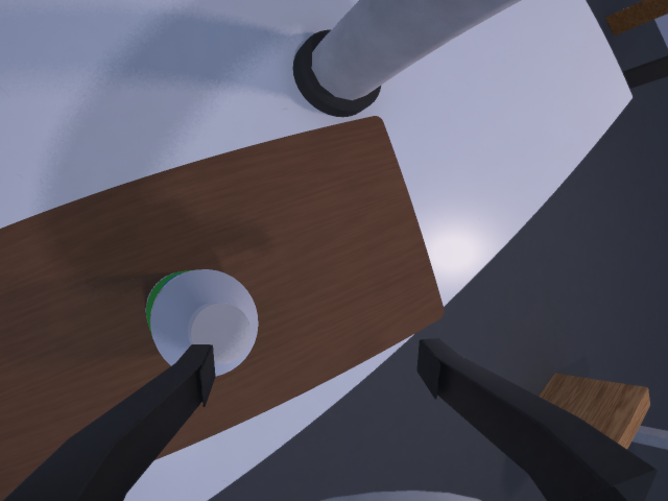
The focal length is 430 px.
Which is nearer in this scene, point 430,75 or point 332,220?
point 332,220

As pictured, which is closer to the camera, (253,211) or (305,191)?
(253,211)

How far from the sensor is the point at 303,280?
14.95 inches

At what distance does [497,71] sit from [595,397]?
133.8 centimetres

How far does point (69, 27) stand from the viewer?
29.3 centimetres

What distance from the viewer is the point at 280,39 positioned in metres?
0.384

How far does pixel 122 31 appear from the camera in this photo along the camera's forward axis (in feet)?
1.034

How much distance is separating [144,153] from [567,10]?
0.793 metres

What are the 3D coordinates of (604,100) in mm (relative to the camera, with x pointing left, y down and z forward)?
(-523, -283, 679)

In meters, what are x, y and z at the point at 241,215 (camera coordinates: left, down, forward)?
(0.078, -0.030, 0.358)

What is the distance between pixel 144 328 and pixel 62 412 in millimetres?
101

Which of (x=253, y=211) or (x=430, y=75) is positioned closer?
(x=253, y=211)

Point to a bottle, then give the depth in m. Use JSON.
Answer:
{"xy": [206, 320], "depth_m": 0.196}

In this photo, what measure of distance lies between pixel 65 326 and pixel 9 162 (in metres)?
0.141

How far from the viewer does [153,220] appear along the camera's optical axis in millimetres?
324

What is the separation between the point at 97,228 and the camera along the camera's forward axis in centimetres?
30.3

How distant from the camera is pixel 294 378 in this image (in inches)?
14.58

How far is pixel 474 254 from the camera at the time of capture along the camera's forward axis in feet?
1.564
